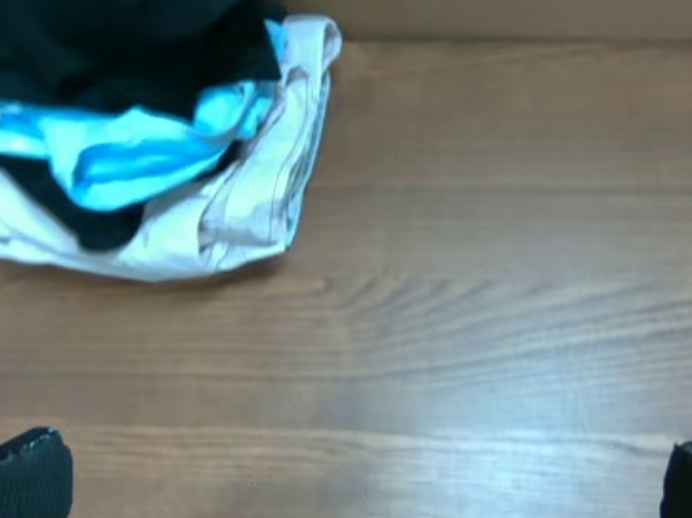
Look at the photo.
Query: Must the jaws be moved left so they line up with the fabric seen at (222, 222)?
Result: yes
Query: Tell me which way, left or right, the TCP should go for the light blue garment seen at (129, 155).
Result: left
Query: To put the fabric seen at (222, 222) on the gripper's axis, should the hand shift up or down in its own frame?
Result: down
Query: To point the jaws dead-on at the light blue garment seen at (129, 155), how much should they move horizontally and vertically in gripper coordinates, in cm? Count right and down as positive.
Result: [-15.3, 5.0]
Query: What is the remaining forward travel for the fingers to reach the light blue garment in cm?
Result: 30.5
